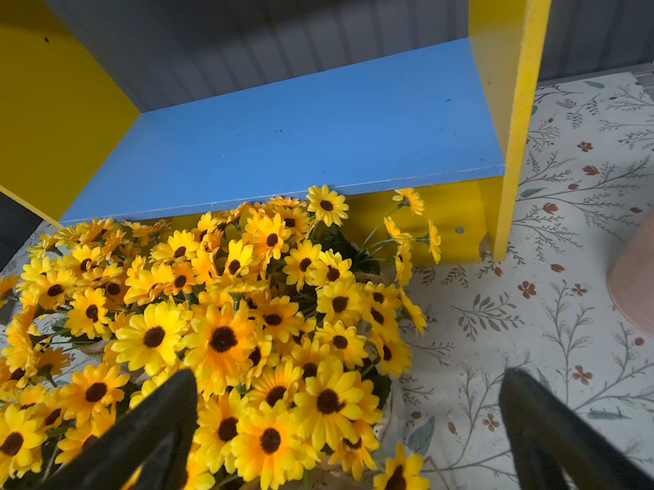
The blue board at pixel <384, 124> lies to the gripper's right.
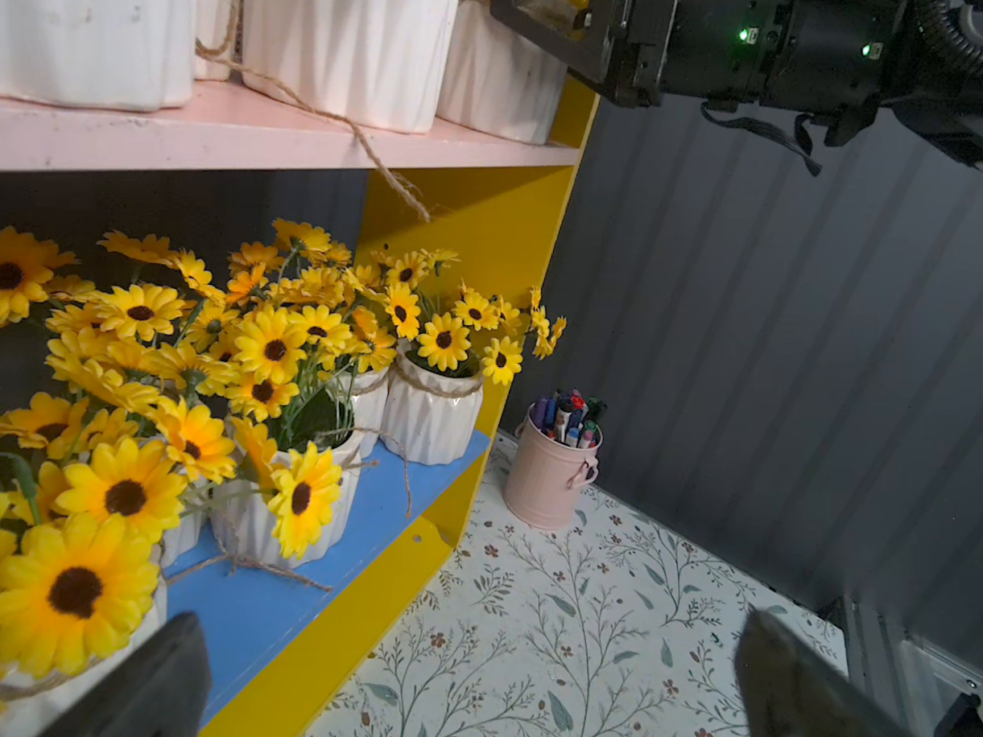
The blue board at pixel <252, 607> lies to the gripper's left.
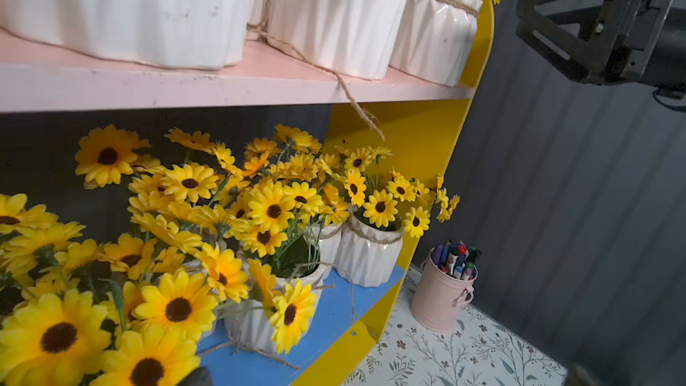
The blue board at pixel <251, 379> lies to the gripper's left.
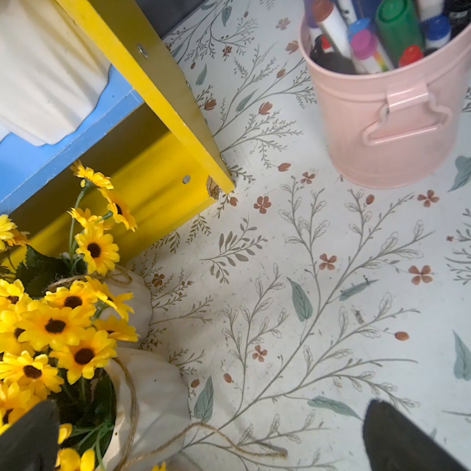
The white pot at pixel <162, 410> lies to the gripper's left.
